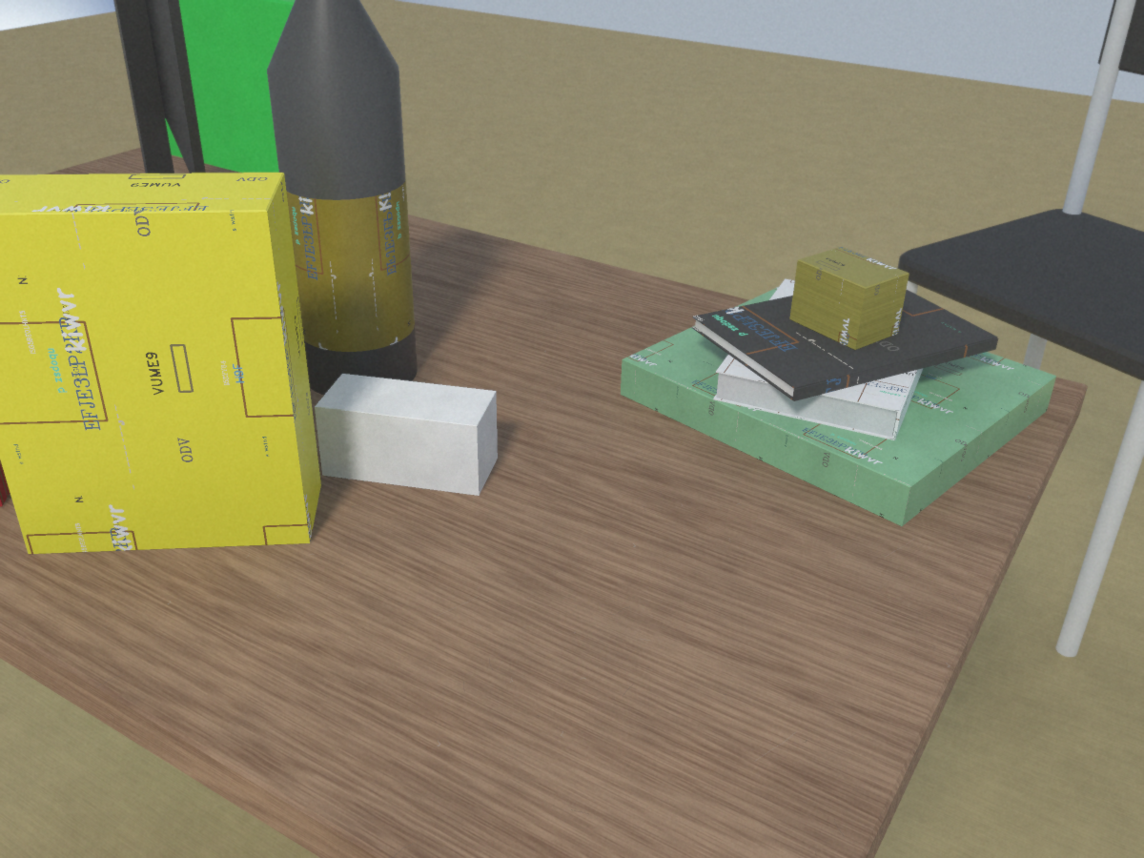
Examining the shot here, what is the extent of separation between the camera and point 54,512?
634 mm

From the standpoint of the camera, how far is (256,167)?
6.929 feet

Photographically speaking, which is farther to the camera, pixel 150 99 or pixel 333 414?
pixel 150 99

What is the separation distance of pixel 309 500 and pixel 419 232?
52.5 cm

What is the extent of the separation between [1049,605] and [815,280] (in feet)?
3.497

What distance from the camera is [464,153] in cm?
355.4

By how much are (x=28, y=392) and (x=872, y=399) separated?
0.512 metres

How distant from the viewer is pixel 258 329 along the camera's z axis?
1.926 feet

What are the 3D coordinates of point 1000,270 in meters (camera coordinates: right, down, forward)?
(0.604, -0.224, 1.531)

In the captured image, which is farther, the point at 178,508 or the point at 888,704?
the point at 178,508

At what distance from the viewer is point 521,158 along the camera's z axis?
351.1 cm

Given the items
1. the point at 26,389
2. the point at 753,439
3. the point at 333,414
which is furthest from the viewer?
the point at 753,439

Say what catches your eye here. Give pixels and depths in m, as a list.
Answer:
- book (830, 361): 0.746 m
- box (153, 363): 0.592 m

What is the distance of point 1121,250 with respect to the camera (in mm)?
1608

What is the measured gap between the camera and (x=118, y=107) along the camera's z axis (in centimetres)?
396.9

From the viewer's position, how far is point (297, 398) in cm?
63.3

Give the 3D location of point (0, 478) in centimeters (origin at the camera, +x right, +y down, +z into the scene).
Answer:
(-36.2, 3.1, 68.8)
